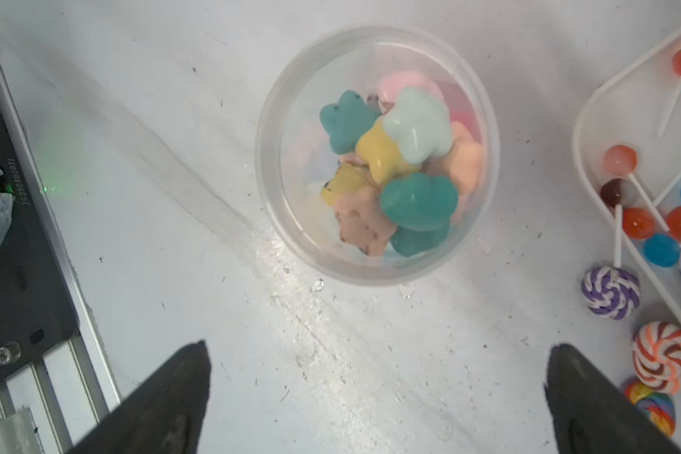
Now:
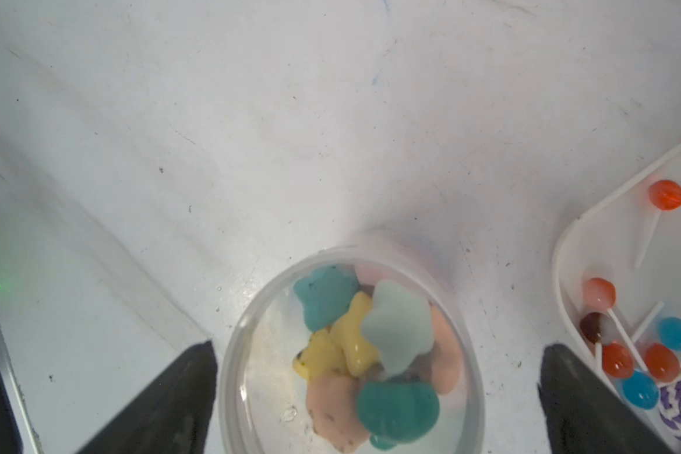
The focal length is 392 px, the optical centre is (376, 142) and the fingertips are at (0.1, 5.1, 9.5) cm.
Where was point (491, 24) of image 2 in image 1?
out of view
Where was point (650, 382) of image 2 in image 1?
[672, 242]
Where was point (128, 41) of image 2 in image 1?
out of view
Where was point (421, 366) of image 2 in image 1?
[439, 167]
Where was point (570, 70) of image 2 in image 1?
out of view
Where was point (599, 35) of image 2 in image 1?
out of view
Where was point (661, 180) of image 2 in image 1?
out of view
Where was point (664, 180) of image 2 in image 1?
out of view
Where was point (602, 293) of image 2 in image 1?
[624, 160]
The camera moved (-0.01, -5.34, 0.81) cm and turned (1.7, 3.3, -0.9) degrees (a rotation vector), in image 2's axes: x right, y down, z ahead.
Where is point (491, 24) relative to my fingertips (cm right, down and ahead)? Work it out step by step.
Same point in image 1: out of view, so can't triangulate
Depth by eye ≈ 22.6 cm
Right of the camera ≈ 6.7 cm
Down from the camera ≈ -6.4 cm
Offset = (right, down, depth) - fingertips = (6.7, -6.4, 22.6) - (0.1, 5.1, 9.5) = (6.6, -11.5, 13.1) cm
Is that point where the fingertips would close? no
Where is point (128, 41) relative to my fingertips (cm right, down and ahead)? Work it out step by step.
Same point in image 1: out of view, so can't triangulate
Depth by eye ≈ 25.1 cm
Right of the camera ≈ -15.9 cm
Down from the camera ≈ -6.0 cm
Offset = (right, down, depth) - fingertips = (-15.9, -6.0, 25.1) - (0.1, 5.1, 9.5) = (-16.0, -11.1, 15.6) cm
Is that point where the fingertips would close? no
